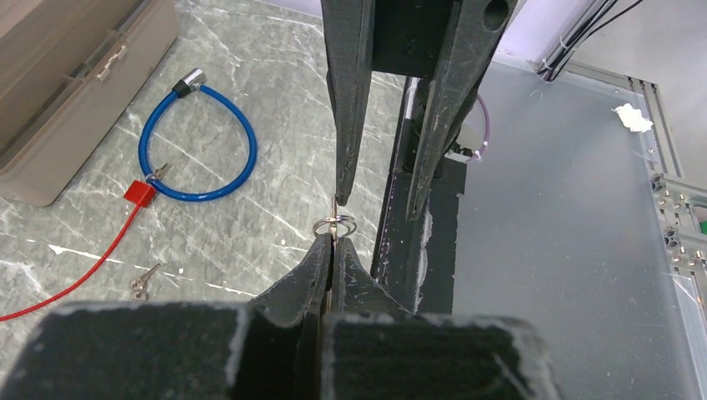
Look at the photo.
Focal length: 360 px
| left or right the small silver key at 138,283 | Left. |
